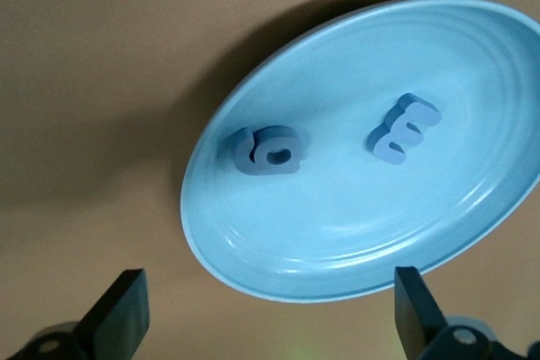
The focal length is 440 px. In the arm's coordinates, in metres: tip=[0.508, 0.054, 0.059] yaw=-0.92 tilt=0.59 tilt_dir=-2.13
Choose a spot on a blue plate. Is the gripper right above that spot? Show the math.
Blue plate: pixel (445, 206)
Where the gripper would land: (250, 177)
Offset right in the image ≈ 0.113 m
Offset up in the image ≈ -0.056 m
Image right, in the arm's axes = (cos(yaw), sin(yaw)) = (cos(-0.92), sin(-0.92)) = (0.606, -0.796)
Image up, in the arm's axes = (-sin(yaw), cos(yaw)) = (0.796, 0.606)
Move = offset right * image right + offset up * image up = 0.113 * (0.606, -0.796) + (-0.056) * (0.796, 0.606) = (0.024, -0.124) m
Goal = tip + move = (0.508, 0.054) + (0.024, -0.124) = (0.532, -0.070) m
Distance to move = sqrt(0.024^2 + (-0.124)^2) = 0.126 m
Lined up (within 0.02 m)? 0.126 >= 0.02, so no
